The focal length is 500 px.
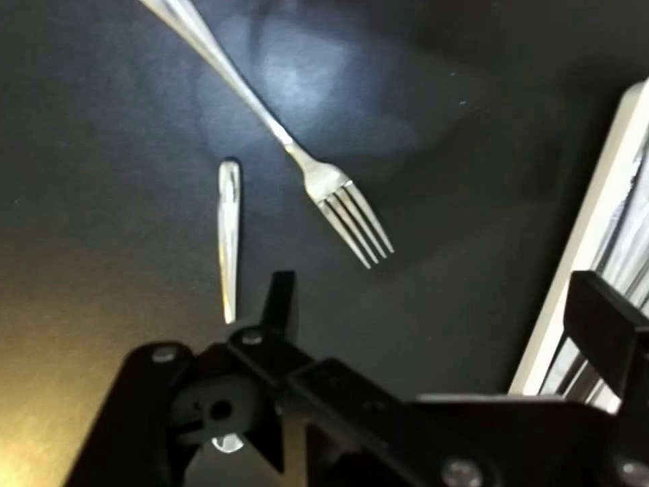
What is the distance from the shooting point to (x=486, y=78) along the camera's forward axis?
264 mm

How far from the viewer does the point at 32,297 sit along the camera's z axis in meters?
0.324

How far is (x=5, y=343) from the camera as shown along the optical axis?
337mm

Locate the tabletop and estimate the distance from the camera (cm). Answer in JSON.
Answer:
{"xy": [62, 237], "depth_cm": 30.8}

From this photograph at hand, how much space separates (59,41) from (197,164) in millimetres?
93

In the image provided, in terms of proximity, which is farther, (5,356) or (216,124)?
(5,356)

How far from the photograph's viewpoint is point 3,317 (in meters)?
0.330

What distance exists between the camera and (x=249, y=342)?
11.3 centimetres

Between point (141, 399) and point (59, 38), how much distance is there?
0.245 meters

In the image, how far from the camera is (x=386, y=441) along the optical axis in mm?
75

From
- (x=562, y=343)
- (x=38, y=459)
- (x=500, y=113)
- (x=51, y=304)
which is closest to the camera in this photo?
(x=500, y=113)

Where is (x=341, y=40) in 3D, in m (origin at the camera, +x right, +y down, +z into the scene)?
(0.009, -0.107, 0.261)

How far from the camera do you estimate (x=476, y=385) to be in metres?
0.332

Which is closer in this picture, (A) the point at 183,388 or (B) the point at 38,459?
(A) the point at 183,388

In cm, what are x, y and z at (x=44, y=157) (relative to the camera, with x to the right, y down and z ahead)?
(-16.0, -5.0, 29.1)

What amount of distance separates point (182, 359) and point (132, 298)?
0.233 meters

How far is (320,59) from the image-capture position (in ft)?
0.870

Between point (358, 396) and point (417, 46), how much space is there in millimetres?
221
